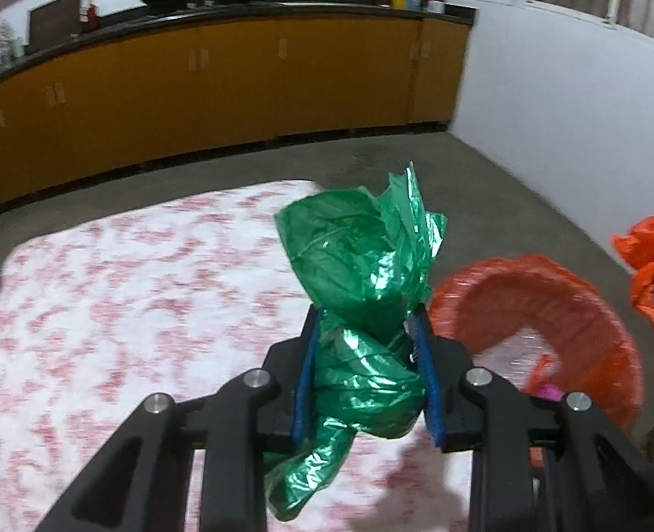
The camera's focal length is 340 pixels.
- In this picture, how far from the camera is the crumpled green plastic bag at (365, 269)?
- About 3.6 in
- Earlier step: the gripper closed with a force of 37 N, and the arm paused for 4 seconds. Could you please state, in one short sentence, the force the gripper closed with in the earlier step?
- The gripper closed with a force of 37 N.
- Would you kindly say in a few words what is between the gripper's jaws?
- A crumpled green bag
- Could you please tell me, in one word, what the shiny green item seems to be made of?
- Plastic
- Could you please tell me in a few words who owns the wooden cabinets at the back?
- Can't tell from the photo
